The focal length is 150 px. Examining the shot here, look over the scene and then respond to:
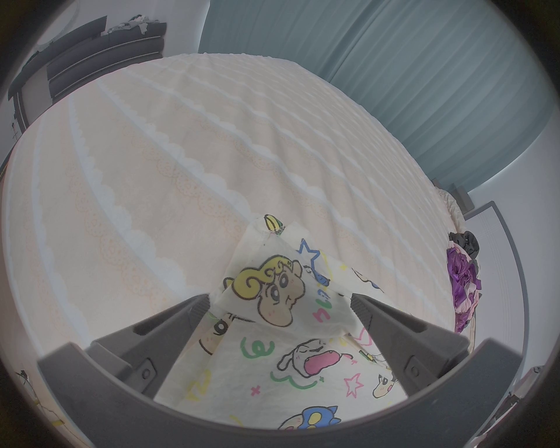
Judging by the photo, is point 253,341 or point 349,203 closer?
point 253,341

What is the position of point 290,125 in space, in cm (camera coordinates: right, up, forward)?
(1.9, 16.6, 22.8)

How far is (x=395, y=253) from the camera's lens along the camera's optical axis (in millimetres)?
192

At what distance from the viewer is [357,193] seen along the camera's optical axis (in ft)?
0.706

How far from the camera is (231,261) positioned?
4.07 inches

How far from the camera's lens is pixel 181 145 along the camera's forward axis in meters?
0.129

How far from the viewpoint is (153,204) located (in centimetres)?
9.7

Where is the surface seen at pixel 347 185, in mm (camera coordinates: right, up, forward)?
(103, 57, 212)

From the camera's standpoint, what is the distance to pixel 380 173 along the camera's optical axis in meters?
0.308

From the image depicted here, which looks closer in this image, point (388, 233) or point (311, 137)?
point (388, 233)

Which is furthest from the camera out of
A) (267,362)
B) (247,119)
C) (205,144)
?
(247,119)

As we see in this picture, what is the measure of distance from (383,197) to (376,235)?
0.119 metres

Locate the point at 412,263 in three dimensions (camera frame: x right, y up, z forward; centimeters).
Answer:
(23.2, -7.0, 20.6)

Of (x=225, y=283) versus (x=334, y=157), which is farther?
(x=334, y=157)

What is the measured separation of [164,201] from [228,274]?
77 millimetres

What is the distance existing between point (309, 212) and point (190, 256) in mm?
113

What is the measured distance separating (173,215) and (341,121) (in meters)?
0.466

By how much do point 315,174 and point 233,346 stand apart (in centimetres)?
19.5

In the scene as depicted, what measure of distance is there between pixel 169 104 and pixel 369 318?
0.313 meters

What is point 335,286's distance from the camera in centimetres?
12.2

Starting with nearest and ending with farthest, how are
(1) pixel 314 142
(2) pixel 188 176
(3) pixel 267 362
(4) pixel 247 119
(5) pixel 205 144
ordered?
(3) pixel 267 362
(2) pixel 188 176
(5) pixel 205 144
(4) pixel 247 119
(1) pixel 314 142

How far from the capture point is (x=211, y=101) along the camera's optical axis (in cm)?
18.1

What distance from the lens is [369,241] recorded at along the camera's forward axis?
175 mm
